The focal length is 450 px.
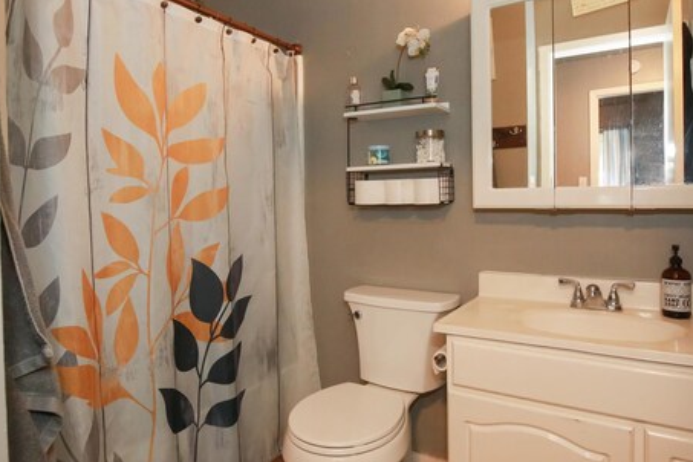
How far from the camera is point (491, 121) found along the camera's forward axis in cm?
166

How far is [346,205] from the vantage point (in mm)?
2071

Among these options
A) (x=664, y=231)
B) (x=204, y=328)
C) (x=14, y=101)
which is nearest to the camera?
(x=14, y=101)

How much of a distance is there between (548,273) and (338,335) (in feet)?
3.20

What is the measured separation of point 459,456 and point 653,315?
0.74m

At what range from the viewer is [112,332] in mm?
1440

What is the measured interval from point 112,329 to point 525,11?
176 centimetres

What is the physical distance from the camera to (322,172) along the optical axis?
2.13 meters

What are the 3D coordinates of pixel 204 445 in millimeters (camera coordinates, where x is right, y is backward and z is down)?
(-539, -1773, 810)

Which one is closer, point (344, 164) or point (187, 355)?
point (187, 355)

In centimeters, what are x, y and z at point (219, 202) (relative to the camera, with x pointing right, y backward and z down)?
(-49, -176, -11)

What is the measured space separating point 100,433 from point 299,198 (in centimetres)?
118

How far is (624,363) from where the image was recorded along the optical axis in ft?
3.76

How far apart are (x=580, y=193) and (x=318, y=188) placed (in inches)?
44.0

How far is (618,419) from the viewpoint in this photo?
1.16 metres

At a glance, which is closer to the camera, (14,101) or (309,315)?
(14,101)

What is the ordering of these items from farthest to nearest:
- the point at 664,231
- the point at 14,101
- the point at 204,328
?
the point at 204,328
the point at 664,231
the point at 14,101

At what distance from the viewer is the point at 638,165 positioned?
1438mm

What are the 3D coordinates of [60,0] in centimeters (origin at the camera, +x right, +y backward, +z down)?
(-82, -125, -66)

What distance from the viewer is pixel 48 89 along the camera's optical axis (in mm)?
1251

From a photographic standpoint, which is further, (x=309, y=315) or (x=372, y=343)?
(x=309, y=315)

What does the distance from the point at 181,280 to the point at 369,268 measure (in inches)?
31.2

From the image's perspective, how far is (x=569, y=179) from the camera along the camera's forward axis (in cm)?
154
